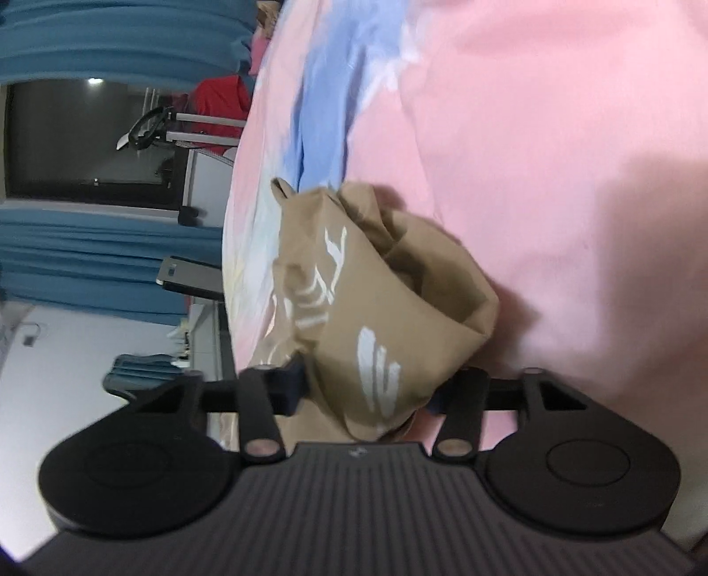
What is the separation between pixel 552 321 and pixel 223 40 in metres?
1.734

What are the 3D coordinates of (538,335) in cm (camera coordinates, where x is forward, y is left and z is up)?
(10.2, -6.2, -2.1)

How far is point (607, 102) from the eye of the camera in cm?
7.3

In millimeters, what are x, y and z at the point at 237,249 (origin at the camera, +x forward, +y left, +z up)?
(632, 246, 52)

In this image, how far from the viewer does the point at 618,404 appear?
73 millimetres

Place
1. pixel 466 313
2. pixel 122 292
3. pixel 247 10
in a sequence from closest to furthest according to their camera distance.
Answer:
pixel 466 313
pixel 247 10
pixel 122 292

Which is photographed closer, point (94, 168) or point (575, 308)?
point (575, 308)

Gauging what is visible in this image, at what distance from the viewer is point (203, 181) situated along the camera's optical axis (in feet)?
5.408

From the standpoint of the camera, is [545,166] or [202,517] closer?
[202,517]

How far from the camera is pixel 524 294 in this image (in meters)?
0.107

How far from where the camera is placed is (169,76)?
46.37 inches

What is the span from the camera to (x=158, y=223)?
158.3 cm

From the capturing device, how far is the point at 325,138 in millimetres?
290

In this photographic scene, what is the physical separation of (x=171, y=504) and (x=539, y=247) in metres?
0.122

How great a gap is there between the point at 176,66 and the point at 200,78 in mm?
149

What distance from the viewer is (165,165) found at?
164.0cm

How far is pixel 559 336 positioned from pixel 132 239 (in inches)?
79.07
